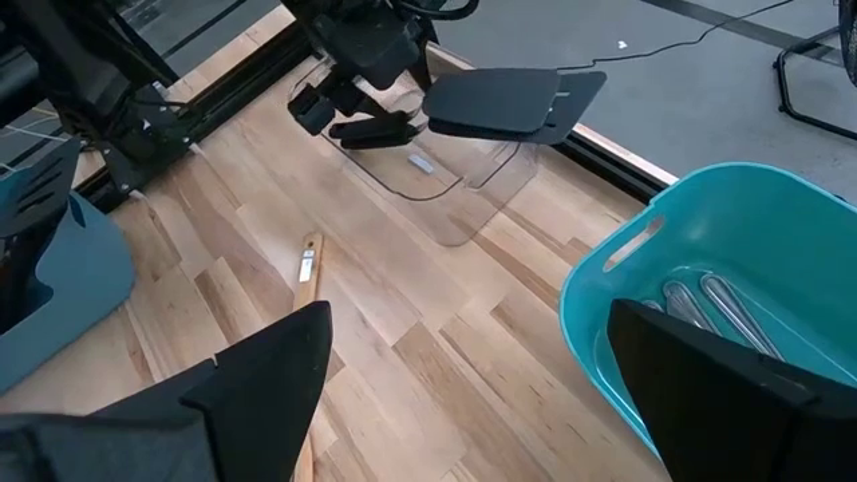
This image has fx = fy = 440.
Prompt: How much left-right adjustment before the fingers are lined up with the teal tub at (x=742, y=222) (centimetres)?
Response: right by 22.2 centimetres

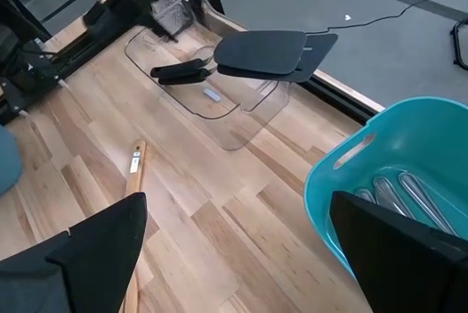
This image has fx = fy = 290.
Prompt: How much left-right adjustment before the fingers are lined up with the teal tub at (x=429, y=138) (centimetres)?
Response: right by 23.0 centimetres

